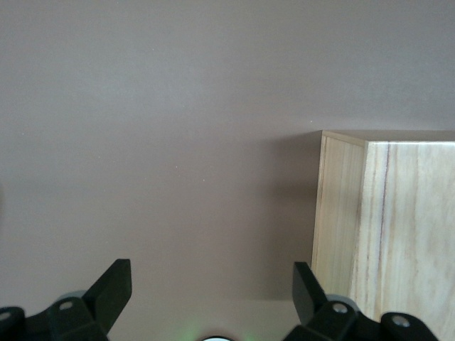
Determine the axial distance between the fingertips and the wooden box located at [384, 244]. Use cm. 22.7 cm ahead.
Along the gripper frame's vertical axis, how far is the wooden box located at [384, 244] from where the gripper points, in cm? The gripper should go 6.1 cm down.
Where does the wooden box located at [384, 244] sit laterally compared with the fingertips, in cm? 23.4 cm to the right, approximately.
